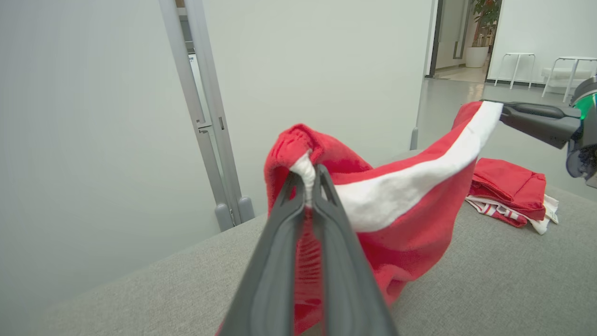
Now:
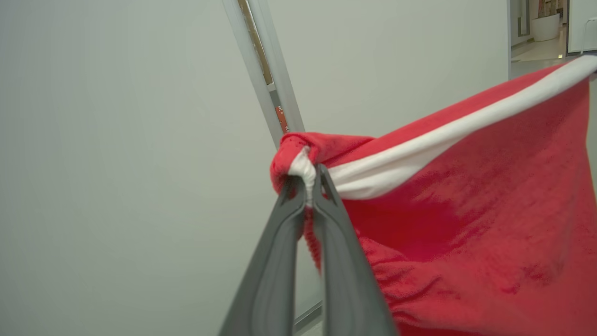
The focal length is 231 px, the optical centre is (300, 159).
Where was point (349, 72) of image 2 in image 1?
[254, 12]
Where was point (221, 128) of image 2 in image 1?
[99, 36]
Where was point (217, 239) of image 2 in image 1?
[88, 163]
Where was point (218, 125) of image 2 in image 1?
[96, 32]
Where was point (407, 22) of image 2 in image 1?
out of view
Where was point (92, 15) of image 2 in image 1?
out of view
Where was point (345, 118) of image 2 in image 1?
[247, 60]
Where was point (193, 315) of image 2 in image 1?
[57, 248]
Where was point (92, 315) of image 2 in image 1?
out of view
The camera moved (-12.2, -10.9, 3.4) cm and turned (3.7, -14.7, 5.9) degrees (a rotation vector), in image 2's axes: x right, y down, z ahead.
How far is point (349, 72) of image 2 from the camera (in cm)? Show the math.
In image 1: (254, 12)
Lens distortion: small
Corrected for the turn = (254, 12) rotated by (-3.7, 14.7, -5.9) degrees = (301, 38)
Parallax in x = 301 − 349 = -48 px
Pixels from centre = 301 − 300 = 1 px
Depth = (focal length × move right − pixels from centre × move ahead) / parallax = (231 × (-12.2) − 1 × 3.4) / (-48) = (-2818.2 − 3.4) / (-48) = -2821.6 / (-48) = 58.8 cm
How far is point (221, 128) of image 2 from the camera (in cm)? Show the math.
In image 1: (99, 36)
Lens distortion: too large to triangulate
Estimated depth ≈ 51.0 cm
